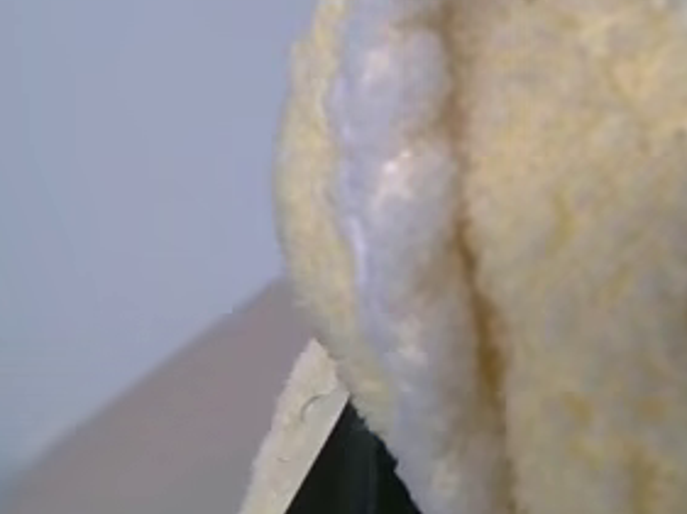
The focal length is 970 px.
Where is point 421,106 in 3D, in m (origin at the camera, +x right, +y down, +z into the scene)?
(0.005, -0.009, 0.059)

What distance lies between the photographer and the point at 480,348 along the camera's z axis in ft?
0.19

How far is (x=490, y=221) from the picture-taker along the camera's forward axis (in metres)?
0.06

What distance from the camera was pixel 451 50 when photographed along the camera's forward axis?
0.06m

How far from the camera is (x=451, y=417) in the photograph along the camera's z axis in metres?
0.06

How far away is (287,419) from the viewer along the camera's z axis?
0.13 m

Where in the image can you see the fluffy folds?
[680,299]

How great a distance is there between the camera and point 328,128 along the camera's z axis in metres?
0.06

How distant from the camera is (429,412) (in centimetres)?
5.7

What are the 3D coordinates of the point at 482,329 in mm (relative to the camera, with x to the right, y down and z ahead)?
(8, 4, 58)

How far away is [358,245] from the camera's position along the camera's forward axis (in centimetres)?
6.0
